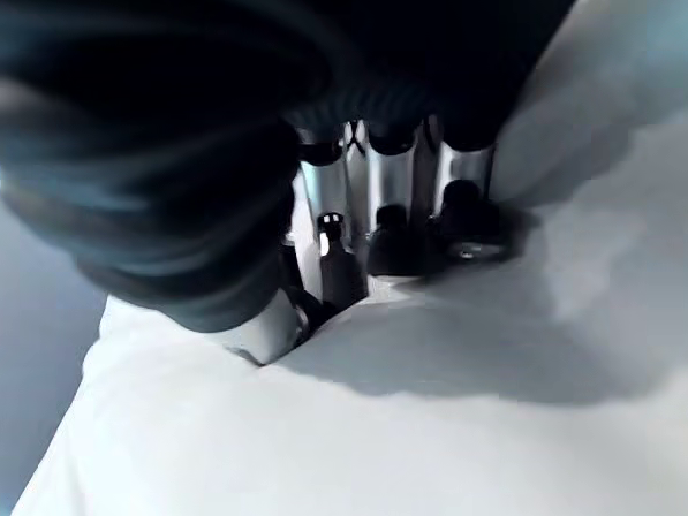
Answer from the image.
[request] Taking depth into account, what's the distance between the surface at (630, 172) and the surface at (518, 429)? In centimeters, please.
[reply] 6.4
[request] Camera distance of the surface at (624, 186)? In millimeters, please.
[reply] 88
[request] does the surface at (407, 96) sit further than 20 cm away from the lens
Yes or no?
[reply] No
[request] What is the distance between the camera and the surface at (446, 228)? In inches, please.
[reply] 4.0
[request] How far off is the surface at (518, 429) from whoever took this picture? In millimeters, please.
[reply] 70
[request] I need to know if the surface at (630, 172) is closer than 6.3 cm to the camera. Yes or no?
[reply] No
